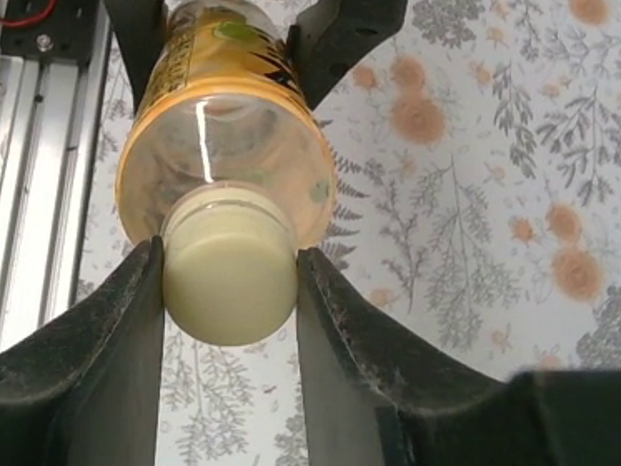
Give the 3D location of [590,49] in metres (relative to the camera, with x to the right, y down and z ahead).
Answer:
(0.252, -0.168, 0.608)

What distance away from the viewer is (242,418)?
0.449m

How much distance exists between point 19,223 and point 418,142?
12.44 inches

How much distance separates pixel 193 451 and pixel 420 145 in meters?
0.290

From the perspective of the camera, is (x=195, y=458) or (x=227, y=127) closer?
(x=227, y=127)

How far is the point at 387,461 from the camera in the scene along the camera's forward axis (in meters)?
0.066

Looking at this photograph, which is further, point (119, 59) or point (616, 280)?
point (616, 280)

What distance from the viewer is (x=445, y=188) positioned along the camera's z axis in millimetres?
534

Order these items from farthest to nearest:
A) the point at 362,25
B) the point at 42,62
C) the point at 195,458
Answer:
1. the point at 42,62
2. the point at 195,458
3. the point at 362,25

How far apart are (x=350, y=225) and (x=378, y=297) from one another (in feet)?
0.188

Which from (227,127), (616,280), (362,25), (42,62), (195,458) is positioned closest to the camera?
(227,127)

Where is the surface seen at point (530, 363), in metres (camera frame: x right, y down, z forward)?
(0.160, 0.095, 0.509)

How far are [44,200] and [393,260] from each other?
0.263m

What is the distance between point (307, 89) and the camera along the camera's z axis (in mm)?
260

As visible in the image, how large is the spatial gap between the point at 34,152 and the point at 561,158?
0.426 metres

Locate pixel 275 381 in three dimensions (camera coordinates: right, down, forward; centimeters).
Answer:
(-2.5, 10.2, 46.2)

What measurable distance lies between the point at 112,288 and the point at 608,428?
0.298 ft

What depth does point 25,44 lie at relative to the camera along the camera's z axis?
47.6 cm

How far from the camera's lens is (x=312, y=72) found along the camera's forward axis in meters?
0.251

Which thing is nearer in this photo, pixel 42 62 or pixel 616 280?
pixel 42 62

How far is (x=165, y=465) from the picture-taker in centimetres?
43.0

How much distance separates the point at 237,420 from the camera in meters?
0.449

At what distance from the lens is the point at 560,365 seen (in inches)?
20.26
